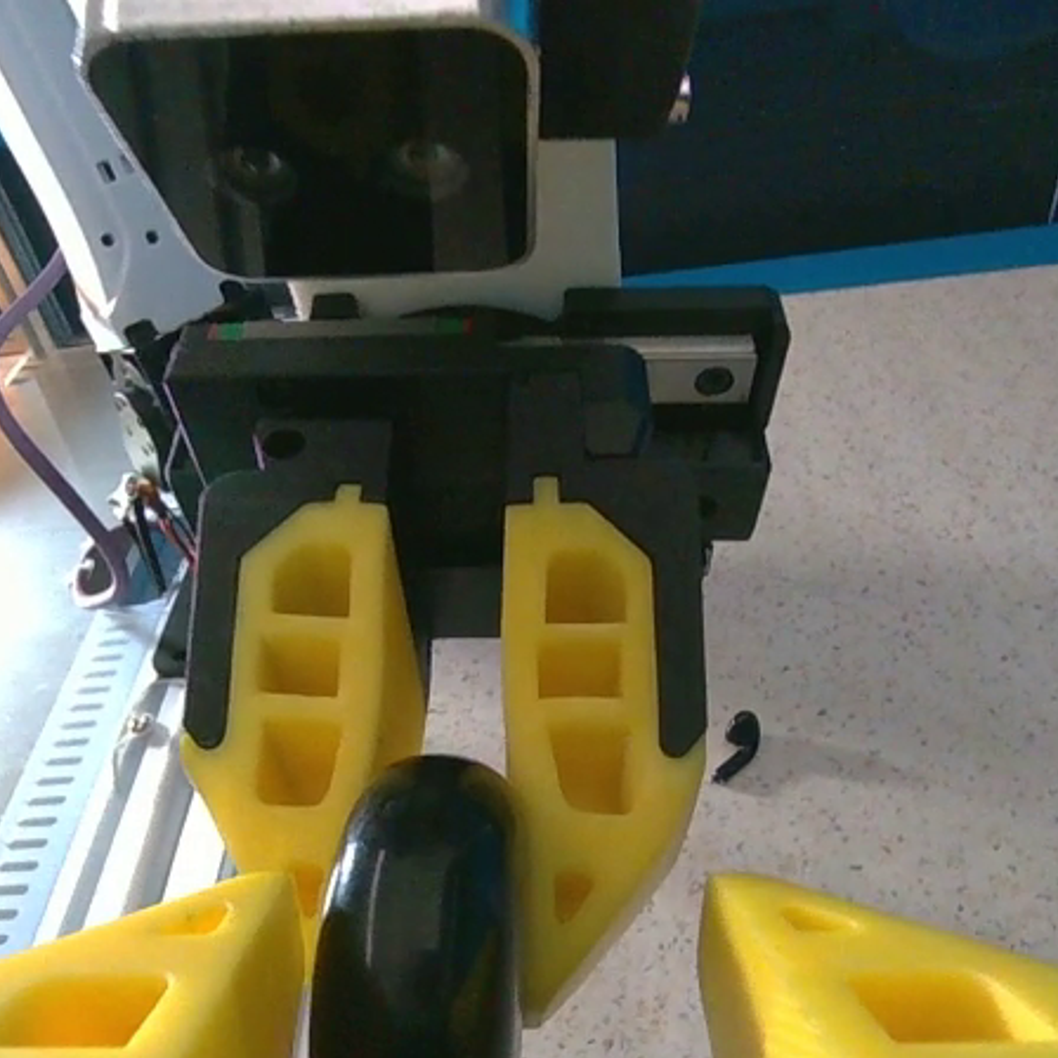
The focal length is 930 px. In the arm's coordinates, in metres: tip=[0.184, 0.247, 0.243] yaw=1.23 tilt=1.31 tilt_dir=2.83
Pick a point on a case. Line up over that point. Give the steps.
Case: at (414, 943)
Going straight down, the gripper lands at: (499, 919)
Offset right in the image ~ -0.007 m
Offset up in the image ~ -0.006 m
Image right, in the arm's axes = (cos(yaw), sin(yaw)) = (cos(1.23), sin(1.23)) = (0.334, 0.942)
Image up, in the arm's axes = (-sin(yaw), cos(yaw)) = (-0.942, 0.334)
Move = offset right * image right + offset up * image up = -0.007 * (0.334, 0.942) + (-0.006) * (-0.942, 0.334) = (0.003, -0.009) m
New position = tip + move = (0.184, 0.247) + (0.003, -0.009) = (0.187, 0.238) m
Distance to move = sqrt(0.003**2 + (-0.009)**2) = 0.009 m
Lined up before the move (within 0.02 m)? 0.009 < 0.02, so yes
